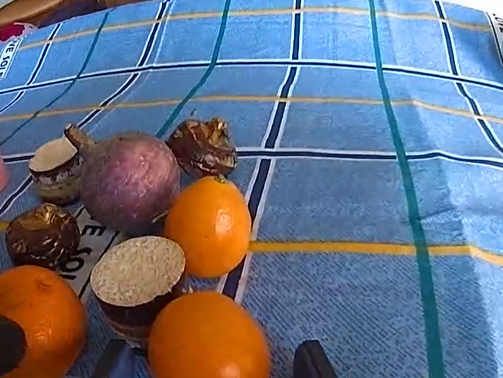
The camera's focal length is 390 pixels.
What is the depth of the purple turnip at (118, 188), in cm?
17.3
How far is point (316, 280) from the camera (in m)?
0.148
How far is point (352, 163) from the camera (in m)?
0.200
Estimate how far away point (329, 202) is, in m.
0.180
